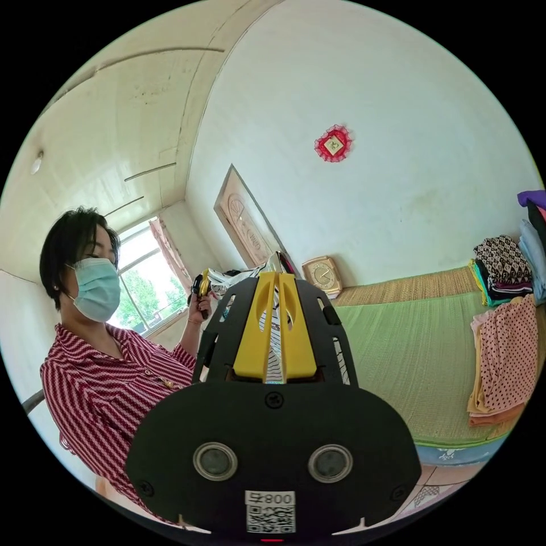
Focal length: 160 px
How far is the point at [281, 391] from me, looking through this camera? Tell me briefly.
About 1.9 inches.
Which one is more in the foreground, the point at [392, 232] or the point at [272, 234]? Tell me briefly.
That's the point at [392, 232].
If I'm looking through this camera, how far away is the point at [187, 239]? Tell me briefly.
Approximately 110.8 inches.
